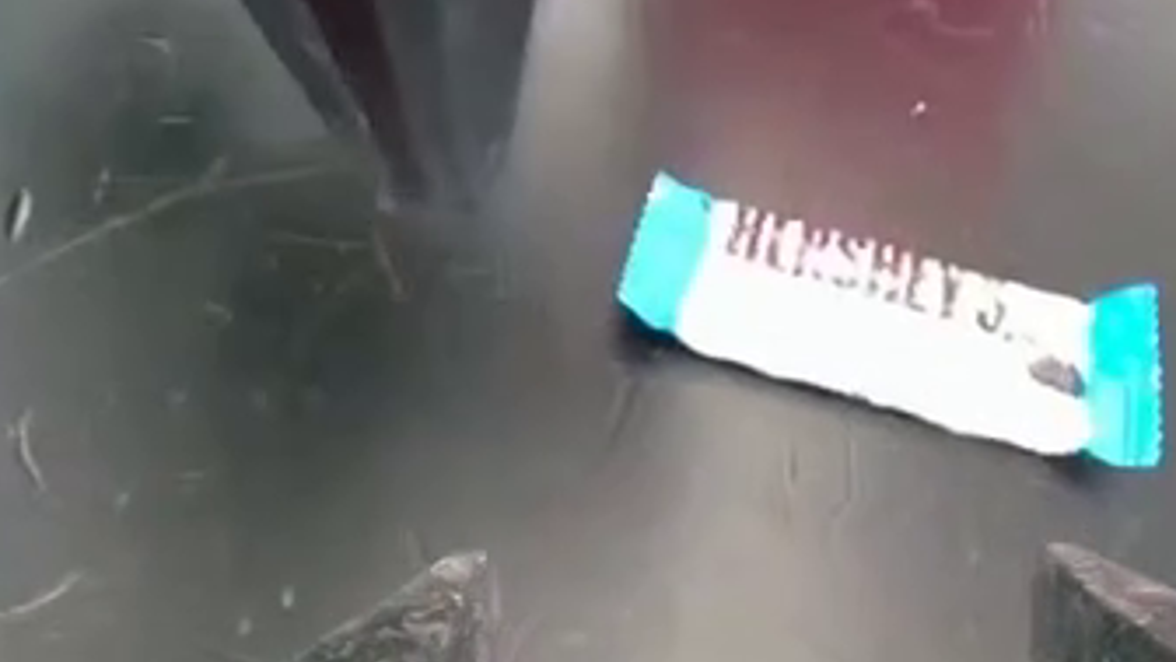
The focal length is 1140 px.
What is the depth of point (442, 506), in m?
0.181
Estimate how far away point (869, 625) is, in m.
0.179
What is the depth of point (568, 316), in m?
0.200
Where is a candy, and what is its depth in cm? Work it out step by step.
Pixel: (859, 320)
Edges: (628, 263), (1160, 383)
Size in the image = √((1160 − 628)² + (383 − 263)²) = 545 px
True size ≈ 9.5 cm
Depth = focal length × true size / size in the image = 1140 × 9.5 / 545 = 19.9 cm
